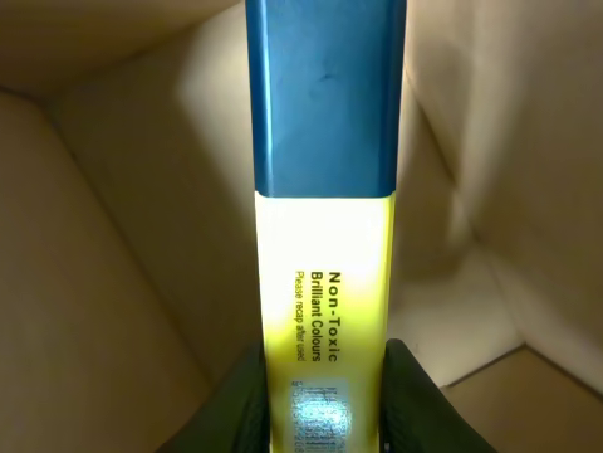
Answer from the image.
how far away is the surface at 62,423 from the camera in this shot
Report lengths in centimetres. Reply in plain English. 9.4 cm or so.
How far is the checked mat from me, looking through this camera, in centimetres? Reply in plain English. There isn't a checked mat in this view.
Point to the blue cap. 325,139
